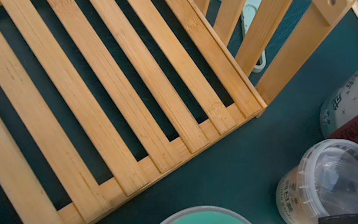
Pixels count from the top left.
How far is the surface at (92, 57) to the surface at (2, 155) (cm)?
Roughly 9.4 centimeters.
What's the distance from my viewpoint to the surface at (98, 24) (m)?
It's about 0.302 meters away.
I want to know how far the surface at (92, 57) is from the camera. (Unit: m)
Around 0.264 meters.
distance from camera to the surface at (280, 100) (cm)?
I'd estimate 29.7 centimeters.
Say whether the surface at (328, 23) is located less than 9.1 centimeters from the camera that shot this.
nope
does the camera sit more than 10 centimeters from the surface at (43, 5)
yep
